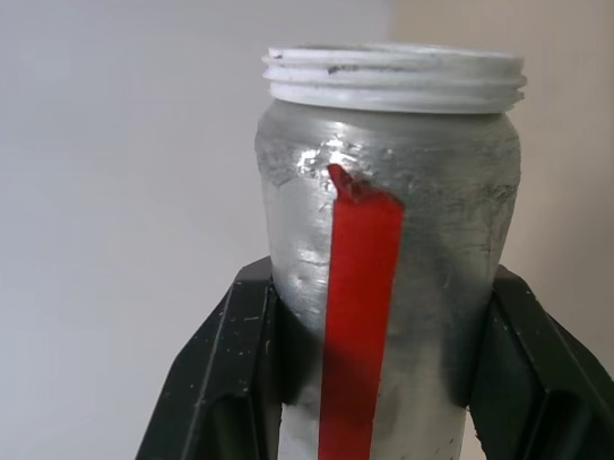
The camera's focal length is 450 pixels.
Pixel column 360, row 422: less than 5.7 inches from camera? (yes/no) Yes.
If you measured from the camera, would pixel column 611, row 265 or pixel column 372, row 423 be closer? Pixel column 372, row 423.
Work out how far pixel column 385, row 100 is from the camera's viewpoint. A rough figure will do. Spell it out. Two inches.
what is distance between pixel column 385, row 100 and pixel column 372, row 423
A rough figure will do. Spell it out. Two inches.
